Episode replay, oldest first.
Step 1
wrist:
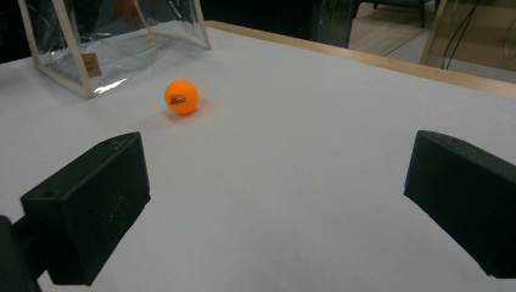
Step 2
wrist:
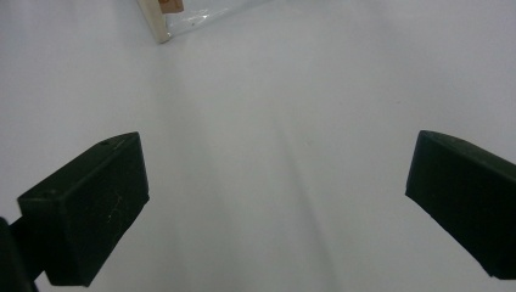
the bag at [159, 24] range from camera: 215 millimeters
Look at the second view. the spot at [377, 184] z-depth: 195 millimeters
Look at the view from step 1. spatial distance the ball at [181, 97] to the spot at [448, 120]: 300 millimeters
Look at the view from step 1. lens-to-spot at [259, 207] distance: 213 millimeters
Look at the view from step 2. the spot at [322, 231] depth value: 188 millimeters
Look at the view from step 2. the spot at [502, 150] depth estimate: 198 millimeters
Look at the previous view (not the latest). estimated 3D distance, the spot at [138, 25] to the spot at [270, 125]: 385 millimeters
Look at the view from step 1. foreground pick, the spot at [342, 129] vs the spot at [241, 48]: the spot at [342, 129]
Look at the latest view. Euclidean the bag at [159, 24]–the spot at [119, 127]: 91 millimeters
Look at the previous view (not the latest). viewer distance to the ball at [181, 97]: 303 millimeters
